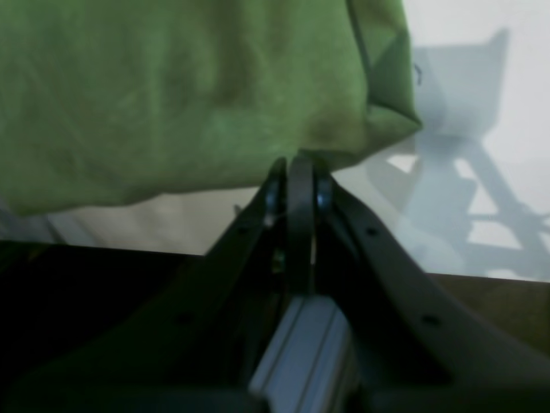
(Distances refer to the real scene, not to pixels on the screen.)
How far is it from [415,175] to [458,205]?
2.3 cm

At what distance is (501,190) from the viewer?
120mm

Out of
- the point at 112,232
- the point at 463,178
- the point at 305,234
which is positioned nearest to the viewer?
the point at 305,234

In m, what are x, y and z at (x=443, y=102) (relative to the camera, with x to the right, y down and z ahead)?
(0.064, -0.039, 0.113)

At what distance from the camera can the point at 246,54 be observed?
12.8cm

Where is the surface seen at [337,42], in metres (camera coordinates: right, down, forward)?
(0.023, -0.059, 0.112)

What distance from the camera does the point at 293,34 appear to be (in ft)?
0.38

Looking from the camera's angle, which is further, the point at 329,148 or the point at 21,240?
the point at 21,240

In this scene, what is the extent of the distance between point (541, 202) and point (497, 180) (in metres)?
0.02

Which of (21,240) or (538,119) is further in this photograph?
(21,240)

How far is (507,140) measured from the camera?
0.362 ft

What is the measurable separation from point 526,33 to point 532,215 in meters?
0.07

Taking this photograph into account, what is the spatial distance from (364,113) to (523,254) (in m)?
0.10

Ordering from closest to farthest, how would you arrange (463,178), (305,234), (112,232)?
(305,234) < (463,178) < (112,232)

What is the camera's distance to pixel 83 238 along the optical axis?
0.28 m

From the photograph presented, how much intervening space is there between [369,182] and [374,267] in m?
0.08

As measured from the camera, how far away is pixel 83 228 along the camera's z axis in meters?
0.28

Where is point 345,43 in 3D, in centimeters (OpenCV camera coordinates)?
(2.5, -5.9, 11.1)

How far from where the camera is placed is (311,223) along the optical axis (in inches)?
3.47

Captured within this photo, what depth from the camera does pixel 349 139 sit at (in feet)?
0.42

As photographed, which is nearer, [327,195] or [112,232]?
[327,195]

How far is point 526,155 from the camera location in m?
0.11
